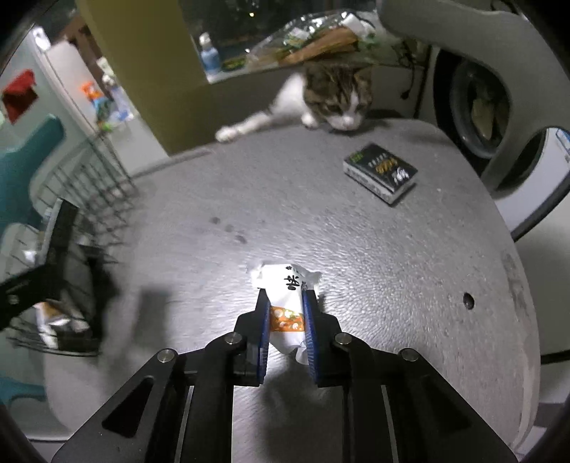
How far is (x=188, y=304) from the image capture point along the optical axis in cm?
17.7

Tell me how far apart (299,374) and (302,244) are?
0.105 metres

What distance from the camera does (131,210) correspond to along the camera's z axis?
246 mm

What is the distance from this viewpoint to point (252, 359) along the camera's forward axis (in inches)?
2.55

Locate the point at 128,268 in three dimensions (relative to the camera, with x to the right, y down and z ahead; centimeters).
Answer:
(-18.1, 3.6, 20.6)

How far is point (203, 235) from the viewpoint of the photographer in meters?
0.206

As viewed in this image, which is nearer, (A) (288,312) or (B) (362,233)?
(A) (288,312)

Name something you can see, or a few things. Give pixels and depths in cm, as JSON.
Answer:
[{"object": "cat", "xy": [335, 95], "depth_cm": 20.3}, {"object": "small dark box", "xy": [381, 173], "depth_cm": 18.1}, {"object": "small white wrapped snack", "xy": [287, 303], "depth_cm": 10.5}]

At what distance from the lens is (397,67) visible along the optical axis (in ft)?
1.669

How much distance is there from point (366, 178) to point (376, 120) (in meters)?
0.128

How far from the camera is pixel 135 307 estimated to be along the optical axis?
0.183 m

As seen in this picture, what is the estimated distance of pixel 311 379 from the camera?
13.6 centimetres

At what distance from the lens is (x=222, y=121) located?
2.327 feet

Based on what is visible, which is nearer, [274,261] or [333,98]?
[274,261]

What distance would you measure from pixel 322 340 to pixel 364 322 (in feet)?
0.297

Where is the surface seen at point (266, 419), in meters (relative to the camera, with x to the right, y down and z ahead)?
(-0.014, 0.139, 0.125)

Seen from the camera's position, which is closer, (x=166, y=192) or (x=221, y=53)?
(x=166, y=192)

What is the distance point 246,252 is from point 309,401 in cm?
13.3
